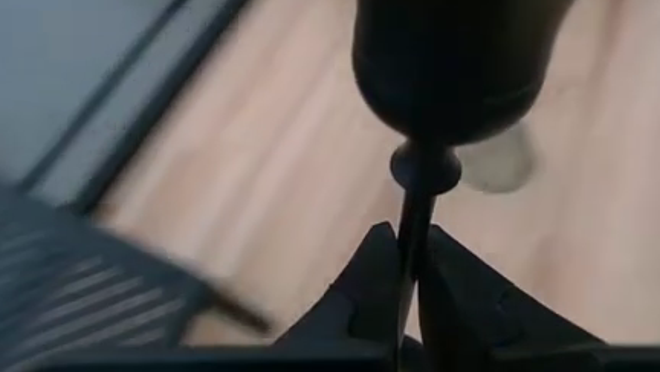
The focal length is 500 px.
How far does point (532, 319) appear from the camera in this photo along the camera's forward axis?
0.064m

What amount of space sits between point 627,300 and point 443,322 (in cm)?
35.5

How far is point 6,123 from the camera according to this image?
69.44 inches

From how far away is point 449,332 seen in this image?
7.4cm

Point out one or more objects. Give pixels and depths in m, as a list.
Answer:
- black candle stick holder [468,23]: 0.066 m

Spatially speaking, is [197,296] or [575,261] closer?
[197,296]

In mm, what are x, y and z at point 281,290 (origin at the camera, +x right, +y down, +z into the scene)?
(-39, 85, 415)

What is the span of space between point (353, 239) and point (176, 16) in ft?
5.643

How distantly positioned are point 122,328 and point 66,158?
5.107 feet

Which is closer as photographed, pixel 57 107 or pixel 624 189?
pixel 624 189

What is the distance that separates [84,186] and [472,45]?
487mm

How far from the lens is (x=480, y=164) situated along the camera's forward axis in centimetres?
43.1

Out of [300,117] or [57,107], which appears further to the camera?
[57,107]

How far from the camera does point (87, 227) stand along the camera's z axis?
31.4cm

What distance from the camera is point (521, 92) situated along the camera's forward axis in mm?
77

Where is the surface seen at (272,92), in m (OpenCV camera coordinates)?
(-0.058, -0.097, 0.515)

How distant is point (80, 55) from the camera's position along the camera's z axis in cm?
186.3

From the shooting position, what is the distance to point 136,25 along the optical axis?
74.60 inches
